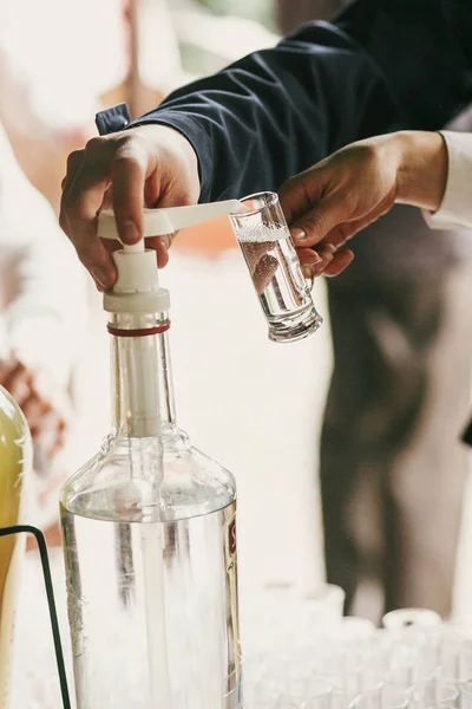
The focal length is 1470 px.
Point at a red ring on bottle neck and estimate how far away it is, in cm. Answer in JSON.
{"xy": [138, 331], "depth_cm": 94.0}
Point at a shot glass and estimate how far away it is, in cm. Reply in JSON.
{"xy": [275, 268], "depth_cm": 100.8}
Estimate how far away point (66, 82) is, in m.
1.185
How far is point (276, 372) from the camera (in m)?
1.299
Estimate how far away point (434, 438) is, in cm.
134.6
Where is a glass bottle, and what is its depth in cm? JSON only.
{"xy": [149, 532], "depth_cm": 97.6}
